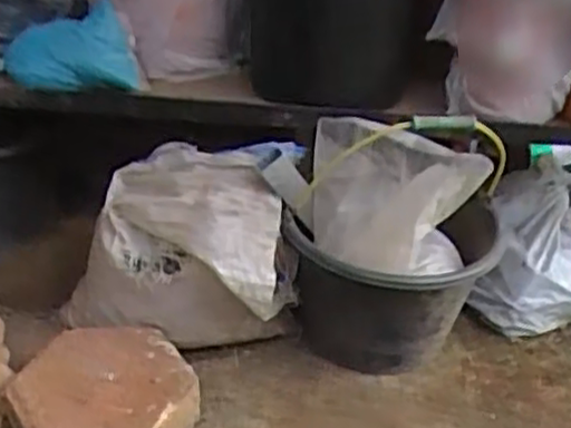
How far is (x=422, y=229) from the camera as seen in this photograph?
948mm

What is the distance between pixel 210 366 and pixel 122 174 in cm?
27.7

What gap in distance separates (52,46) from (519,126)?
59.3cm

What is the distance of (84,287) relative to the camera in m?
1.04

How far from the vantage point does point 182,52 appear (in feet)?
3.45

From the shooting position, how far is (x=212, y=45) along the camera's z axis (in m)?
1.06

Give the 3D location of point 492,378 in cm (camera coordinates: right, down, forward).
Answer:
(28.8, 22.9, 110.0)

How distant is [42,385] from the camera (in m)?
0.93

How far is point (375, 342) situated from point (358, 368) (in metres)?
0.05

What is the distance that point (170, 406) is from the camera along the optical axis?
908 mm

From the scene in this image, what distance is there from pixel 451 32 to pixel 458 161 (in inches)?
6.27

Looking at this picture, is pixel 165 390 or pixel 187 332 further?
pixel 187 332

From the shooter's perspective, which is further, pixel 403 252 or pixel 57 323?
pixel 57 323

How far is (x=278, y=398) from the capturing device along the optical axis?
3.380 feet

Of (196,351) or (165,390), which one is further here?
(196,351)

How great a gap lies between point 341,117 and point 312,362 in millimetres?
343

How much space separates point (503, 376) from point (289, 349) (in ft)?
0.99

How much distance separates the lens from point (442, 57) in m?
1.01

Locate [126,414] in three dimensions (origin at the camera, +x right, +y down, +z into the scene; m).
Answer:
(-0.176, 0.222, 0.894)

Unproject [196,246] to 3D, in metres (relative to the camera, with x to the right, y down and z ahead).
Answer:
(-0.104, 0.039, 0.947)

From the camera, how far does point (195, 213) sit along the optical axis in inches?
37.43
